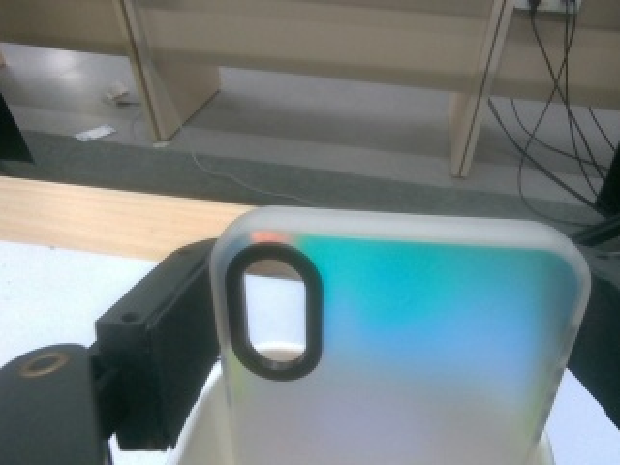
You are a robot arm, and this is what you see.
Q1. How far from the camera would you say the point at 475,330 is?
a: 0.08 meters b: 0.12 meters
A1. a

Q2. Would you say the point at 95,109 sits under 1 meter away from the camera?
a: No b: Yes
A2. a

Q3. Give me the depth of the point at 256,86.
a: 0.23 meters b: 0.49 meters c: 2.17 meters d: 1.03 meters
A3. c

Q4. From the camera, how far is the point at 111,334?
a: 0.13 meters b: 0.07 meters c: 0.48 meters d: 0.25 meters
A4. b

Q5. Judging from the image, how far is the point at 475,330 from the point at 95,109?
a: 2.20 meters b: 1.42 meters c: 0.92 meters d: 0.59 meters
A5. a

Q6. Find the depth of the point at 285,31.
a: 2.75 meters b: 1.39 meters c: 0.35 meters d: 0.70 meters
A6. b

